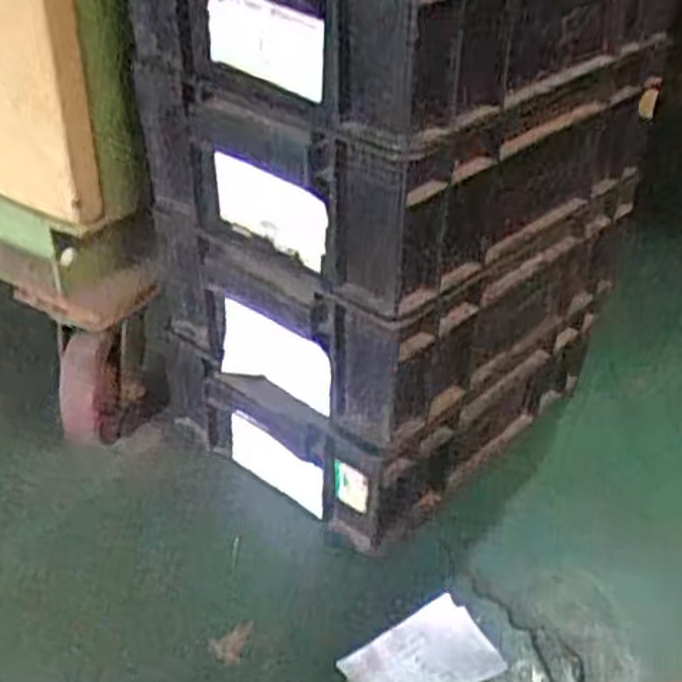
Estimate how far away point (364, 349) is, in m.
0.705
